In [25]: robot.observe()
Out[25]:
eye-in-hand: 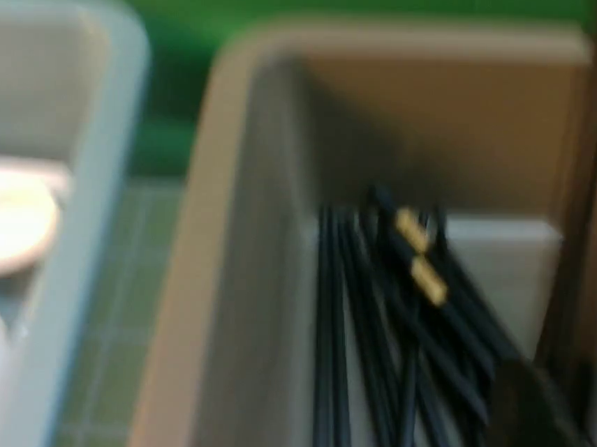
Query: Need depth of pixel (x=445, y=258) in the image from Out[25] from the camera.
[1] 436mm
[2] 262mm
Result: [2] 262mm
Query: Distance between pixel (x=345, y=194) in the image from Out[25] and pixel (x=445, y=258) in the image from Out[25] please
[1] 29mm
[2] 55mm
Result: [2] 55mm
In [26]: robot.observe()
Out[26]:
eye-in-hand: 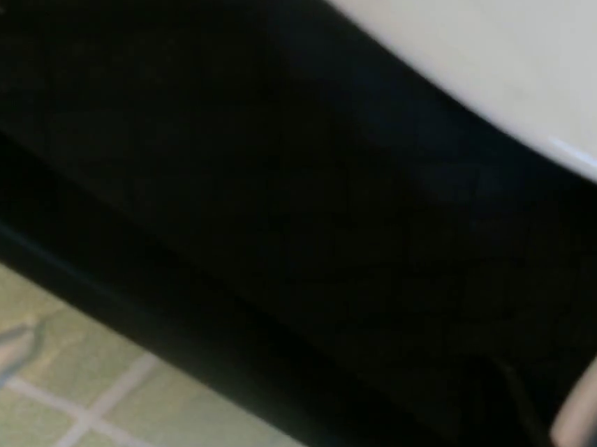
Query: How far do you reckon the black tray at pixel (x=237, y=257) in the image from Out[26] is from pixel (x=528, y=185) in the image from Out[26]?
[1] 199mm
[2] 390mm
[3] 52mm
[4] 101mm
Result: [3] 52mm
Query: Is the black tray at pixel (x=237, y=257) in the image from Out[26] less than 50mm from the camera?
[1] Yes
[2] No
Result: [2] No
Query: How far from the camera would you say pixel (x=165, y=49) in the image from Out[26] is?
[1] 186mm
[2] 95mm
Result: [2] 95mm
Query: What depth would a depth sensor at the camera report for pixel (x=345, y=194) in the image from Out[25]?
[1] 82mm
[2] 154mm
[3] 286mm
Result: [3] 286mm
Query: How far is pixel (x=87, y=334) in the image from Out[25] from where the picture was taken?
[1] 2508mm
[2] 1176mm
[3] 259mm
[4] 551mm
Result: [3] 259mm
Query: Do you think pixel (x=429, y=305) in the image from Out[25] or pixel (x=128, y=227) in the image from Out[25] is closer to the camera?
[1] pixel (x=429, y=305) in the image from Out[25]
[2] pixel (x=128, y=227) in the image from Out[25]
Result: [1] pixel (x=429, y=305) in the image from Out[25]
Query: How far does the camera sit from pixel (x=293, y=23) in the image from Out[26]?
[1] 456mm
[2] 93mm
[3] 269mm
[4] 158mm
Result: [2] 93mm
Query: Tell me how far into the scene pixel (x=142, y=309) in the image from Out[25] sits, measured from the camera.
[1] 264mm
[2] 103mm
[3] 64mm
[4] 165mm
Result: [1] 264mm
